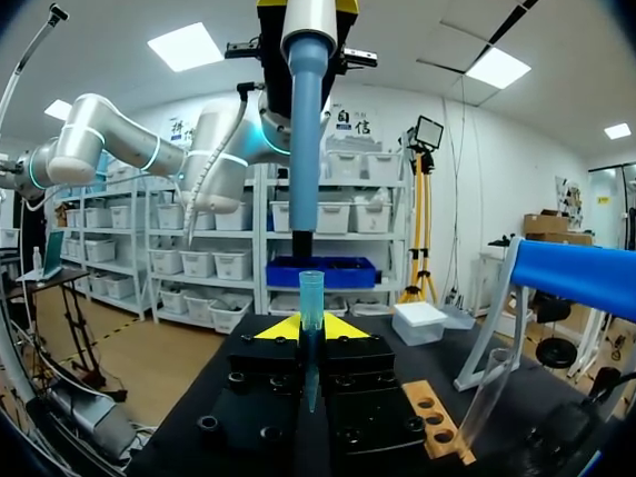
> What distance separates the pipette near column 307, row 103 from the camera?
roughly 7.8 cm
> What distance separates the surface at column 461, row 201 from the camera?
roughly 231.2 cm
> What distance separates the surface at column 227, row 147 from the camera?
roughly 29.9 cm
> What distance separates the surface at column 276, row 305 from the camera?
roughly 201.9 cm
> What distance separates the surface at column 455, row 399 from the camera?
roughly 27.3 cm
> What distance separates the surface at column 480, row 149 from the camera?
roughly 228.2 cm
